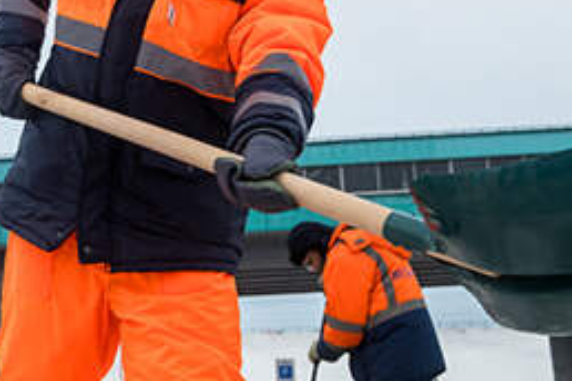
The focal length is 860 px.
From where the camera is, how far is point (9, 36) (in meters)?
2.51

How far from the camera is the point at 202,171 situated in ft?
6.96

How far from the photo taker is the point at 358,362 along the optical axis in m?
4.26

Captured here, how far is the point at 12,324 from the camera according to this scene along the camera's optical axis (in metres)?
2.04

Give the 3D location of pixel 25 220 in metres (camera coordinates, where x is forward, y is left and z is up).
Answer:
(2.10, 0.65, -0.07)

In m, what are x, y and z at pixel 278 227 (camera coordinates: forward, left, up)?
(23.21, 0.24, -0.99)

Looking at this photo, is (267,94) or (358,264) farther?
(358,264)

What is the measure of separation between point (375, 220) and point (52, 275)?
2.77 feet

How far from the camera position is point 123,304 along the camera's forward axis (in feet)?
6.59

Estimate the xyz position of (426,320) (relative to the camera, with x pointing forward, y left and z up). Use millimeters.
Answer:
(4188, -664, -623)

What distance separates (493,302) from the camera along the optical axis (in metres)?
1.71

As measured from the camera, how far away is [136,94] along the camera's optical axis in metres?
2.18

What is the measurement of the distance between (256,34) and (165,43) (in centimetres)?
24

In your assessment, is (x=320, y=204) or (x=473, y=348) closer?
(x=320, y=204)

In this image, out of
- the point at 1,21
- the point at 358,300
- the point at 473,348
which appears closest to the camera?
the point at 1,21

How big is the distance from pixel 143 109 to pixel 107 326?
0.56m

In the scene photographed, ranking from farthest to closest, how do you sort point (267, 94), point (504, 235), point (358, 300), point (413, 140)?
point (413, 140) → point (358, 300) → point (267, 94) → point (504, 235)

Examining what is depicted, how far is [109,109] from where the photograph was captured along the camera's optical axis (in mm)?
2224

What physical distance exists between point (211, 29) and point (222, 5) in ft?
0.22

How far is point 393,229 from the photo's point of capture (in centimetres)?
168

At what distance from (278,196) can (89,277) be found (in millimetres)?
545

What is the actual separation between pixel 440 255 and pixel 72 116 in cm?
102
